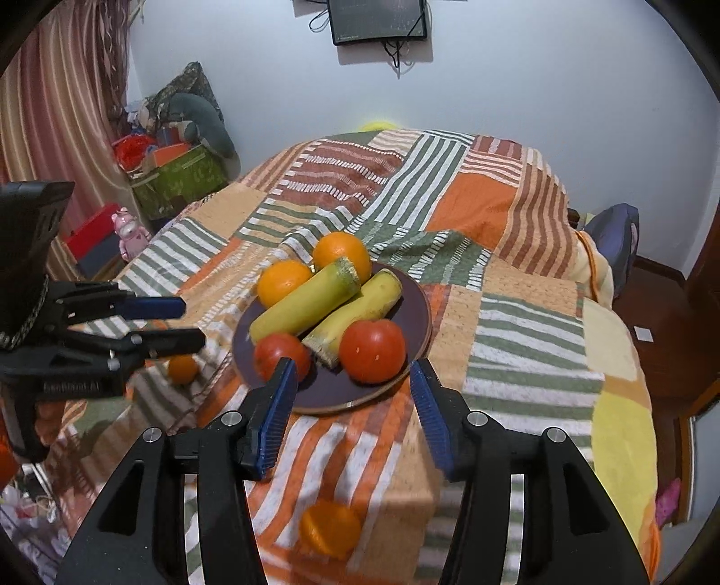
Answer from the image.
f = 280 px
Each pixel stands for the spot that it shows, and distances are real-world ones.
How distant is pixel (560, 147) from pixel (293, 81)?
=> Approximately 51.2 inches.
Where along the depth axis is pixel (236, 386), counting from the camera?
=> Approximately 9.1 inches.
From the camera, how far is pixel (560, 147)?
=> Approximately 33.7 inches.
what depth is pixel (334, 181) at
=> Approximately 17.6 inches.
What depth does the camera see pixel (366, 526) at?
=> Approximately 5.2 inches.
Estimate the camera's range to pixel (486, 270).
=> Approximately 11.6 inches.
